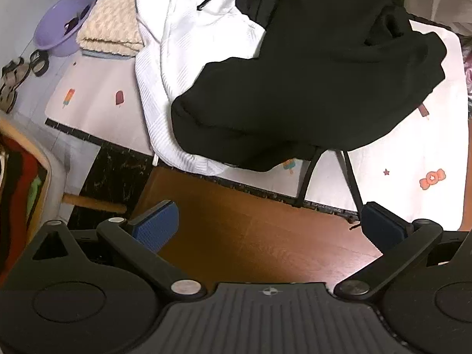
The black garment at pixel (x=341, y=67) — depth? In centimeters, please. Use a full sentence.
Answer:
The distance between the lens and the black garment at pixel (x=341, y=67) is 50.0 cm.
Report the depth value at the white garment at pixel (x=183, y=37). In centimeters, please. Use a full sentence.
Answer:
The camera is separated from the white garment at pixel (x=183, y=37) by 53.5 cm.
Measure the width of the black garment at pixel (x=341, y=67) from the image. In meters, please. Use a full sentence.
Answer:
Side to side, the width of the black garment at pixel (x=341, y=67) is about 0.260 m.
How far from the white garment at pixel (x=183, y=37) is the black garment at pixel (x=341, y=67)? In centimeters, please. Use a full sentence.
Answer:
The real-world distance between the black garment at pixel (x=341, y=67) and the white garment at pixel (x=183, y=37) is approximately 31.3 cm.
